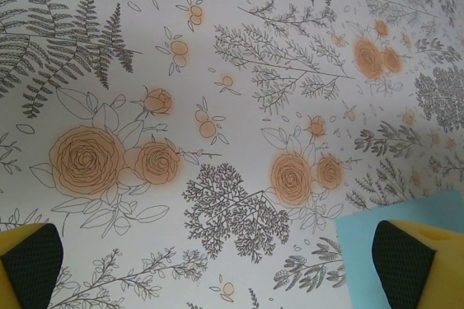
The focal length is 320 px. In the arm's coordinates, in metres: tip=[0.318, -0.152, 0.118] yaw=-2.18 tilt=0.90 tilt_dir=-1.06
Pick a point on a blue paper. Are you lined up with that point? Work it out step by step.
Blue paper: pixel (442, 209)
Where the gripper would land, going straight down: (127, 233)
Offset right in the picture: about 0.319 m
Offset up in the picture: about 0.016 m
Picture right, in the arm's axes = (cos(yaw), sin(yaw)) = (cos(-2.18), sin(-2.18)) = (-0.572, -0.820)
Picture up, in the arm's axes = (-sin(yaw), cos(yaw)) = (0.820, -0.572)
Move = offset right * picture right + offset up * picture up = 0.319 * (-0.572, -0.820) + 0.016 * (0.820, -0.572) = (-0.169, -0.271) m
New position = tip + move = (0.318, -0.152) + (-0.169, -0.271) = (0.149, -0.423) m
Length of the move = sqrt((-0.169)^2 + (-0.271)^2) = 0.319 m
Lined up (within 0.02 m)? 0.319 >= 0.02, so no
